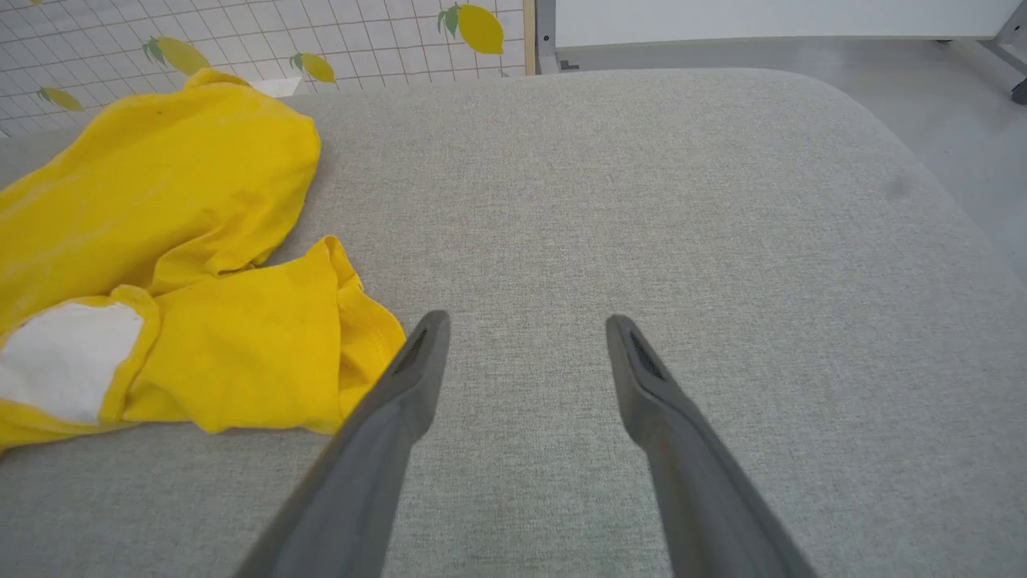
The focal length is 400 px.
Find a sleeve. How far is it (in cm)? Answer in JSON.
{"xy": [265, 346], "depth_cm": 16.6}
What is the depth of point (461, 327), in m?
0.19
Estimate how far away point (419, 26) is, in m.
0.72
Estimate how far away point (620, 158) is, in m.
0.26
